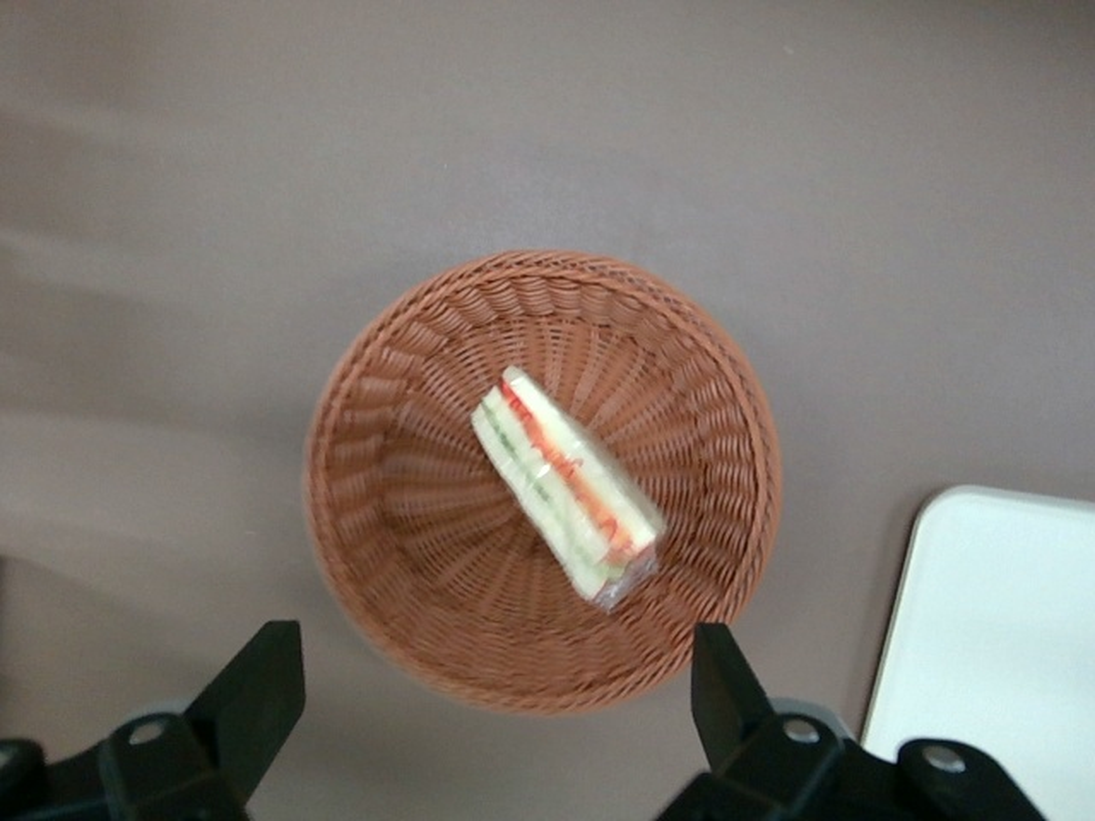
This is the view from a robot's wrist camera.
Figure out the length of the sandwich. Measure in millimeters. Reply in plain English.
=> The object referred to as the sandwich is roughly 147 millimeters long.
